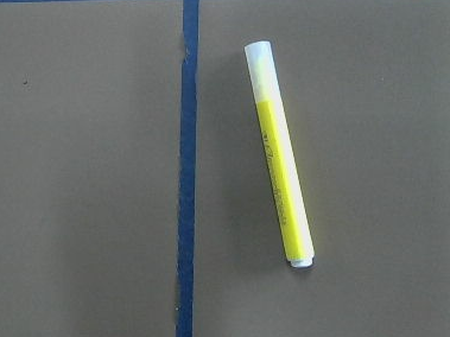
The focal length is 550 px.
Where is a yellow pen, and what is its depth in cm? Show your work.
Location: (285, 182)
Opposite edges: (255, 43), (302, 267)
Size in the image = √((302 − 255)² + (267 − 43)²) = 229 px
True size ≈ 13.3 cm
Depth = focal length × true size ÷ size in the image = 550 × 13.3 ÷ 229 = 31.9 cm
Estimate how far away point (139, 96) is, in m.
0.351
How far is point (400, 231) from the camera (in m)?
0.317
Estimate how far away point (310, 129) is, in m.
0.332
